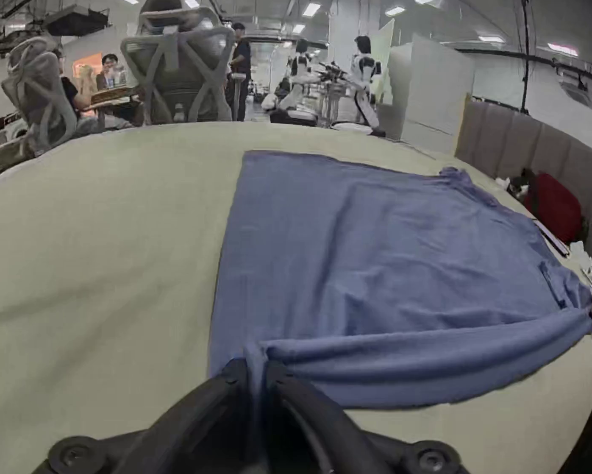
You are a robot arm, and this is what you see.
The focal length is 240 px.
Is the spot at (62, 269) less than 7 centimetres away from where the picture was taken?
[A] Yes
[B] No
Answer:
B
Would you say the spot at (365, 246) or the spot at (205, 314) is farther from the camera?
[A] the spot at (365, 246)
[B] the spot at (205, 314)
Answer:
A
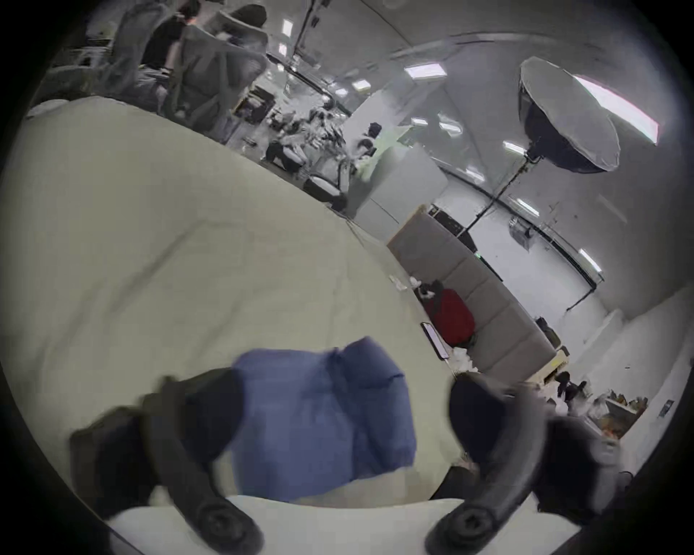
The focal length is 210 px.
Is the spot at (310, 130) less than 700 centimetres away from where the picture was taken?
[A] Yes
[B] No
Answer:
A
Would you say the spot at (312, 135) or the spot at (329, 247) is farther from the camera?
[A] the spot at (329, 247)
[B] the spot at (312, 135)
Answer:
B
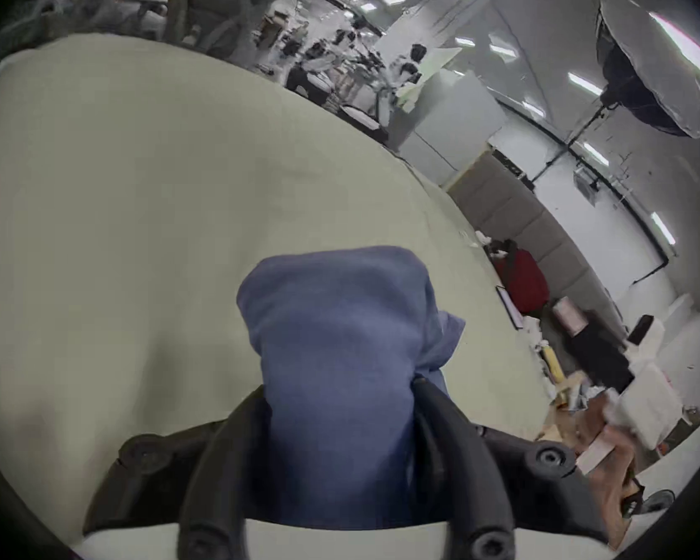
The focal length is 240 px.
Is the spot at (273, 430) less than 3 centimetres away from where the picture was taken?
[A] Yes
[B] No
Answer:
B
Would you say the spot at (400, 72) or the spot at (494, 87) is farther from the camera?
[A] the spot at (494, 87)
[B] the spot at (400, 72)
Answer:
A
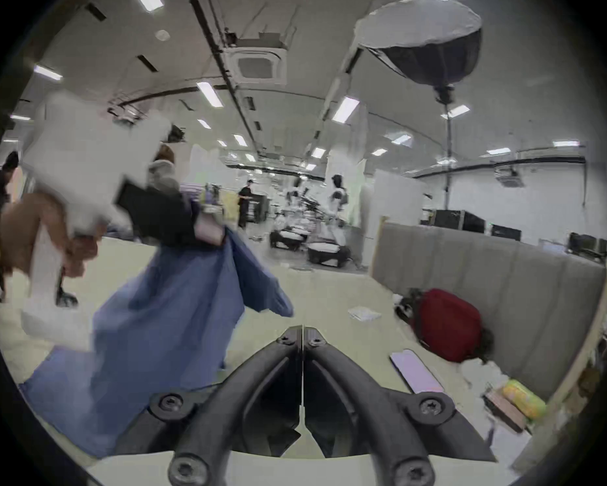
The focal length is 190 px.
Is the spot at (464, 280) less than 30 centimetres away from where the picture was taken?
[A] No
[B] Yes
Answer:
A
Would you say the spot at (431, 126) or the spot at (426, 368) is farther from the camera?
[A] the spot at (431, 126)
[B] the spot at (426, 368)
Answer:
A
